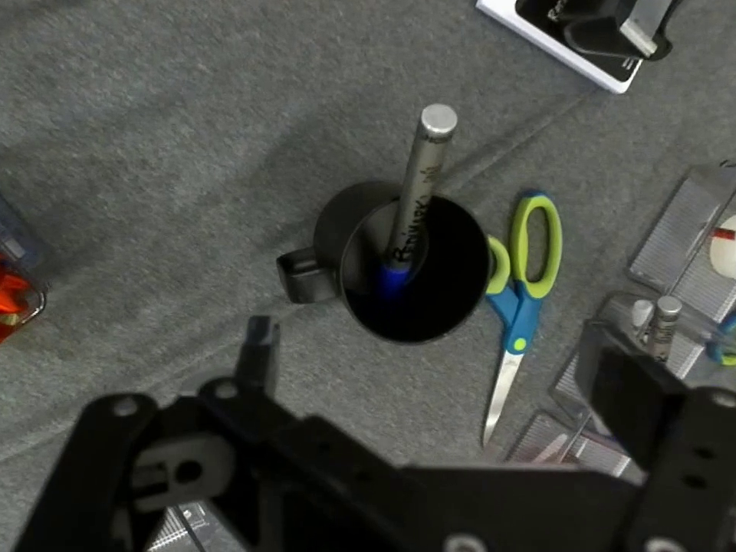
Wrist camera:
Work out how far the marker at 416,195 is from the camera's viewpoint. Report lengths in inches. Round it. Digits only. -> 10
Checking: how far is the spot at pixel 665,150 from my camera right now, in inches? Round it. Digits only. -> 18
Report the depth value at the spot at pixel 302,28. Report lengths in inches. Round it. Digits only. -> 14
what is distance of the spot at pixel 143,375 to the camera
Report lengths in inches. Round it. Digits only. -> 15
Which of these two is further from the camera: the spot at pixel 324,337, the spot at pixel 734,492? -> spot at pixel 324,337
